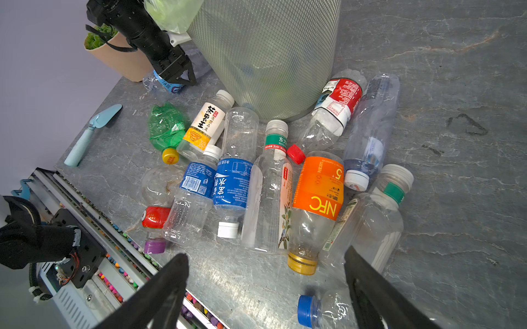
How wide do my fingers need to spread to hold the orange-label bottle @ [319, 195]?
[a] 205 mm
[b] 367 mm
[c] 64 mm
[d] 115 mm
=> c
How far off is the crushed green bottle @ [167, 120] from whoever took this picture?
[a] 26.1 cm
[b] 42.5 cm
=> b
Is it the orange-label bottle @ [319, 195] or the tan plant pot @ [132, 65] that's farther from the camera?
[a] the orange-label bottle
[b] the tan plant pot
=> b
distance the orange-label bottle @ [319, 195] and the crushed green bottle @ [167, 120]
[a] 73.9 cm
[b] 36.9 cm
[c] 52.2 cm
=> b
